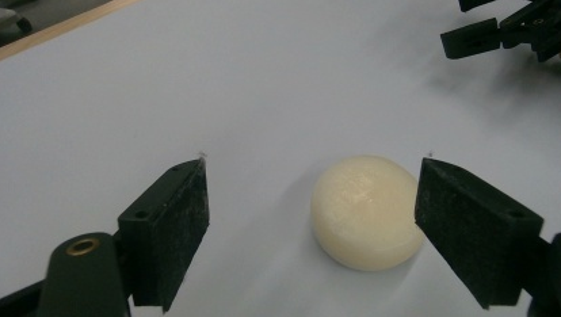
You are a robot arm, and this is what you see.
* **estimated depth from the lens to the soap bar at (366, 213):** 0.159 meters
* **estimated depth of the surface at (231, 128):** 0.242 meters
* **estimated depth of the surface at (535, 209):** 0.196 meters
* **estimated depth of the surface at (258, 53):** 0.299 meters
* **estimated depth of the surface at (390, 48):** 0.301 meters
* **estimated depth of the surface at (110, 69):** 0.292 meters
